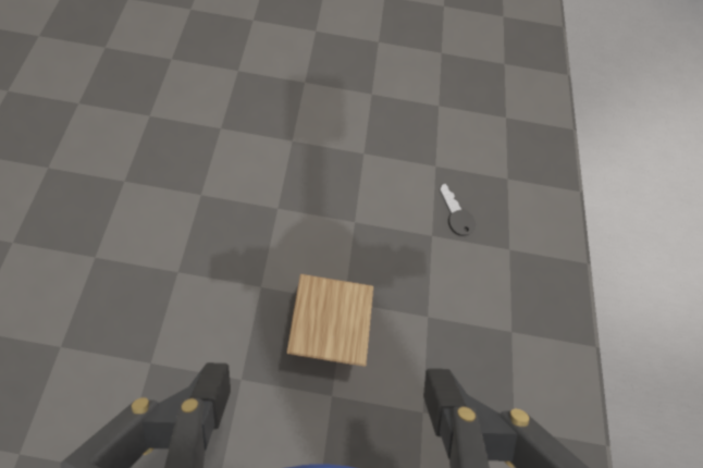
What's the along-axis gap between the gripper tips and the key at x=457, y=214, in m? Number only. 0.154
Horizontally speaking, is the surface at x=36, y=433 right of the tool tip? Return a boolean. False
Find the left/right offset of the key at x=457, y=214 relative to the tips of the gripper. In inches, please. 3.8 right
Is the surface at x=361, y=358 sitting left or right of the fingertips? right
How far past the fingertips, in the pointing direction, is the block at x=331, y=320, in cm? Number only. 7.0
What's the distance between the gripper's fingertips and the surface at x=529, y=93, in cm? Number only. 30.7
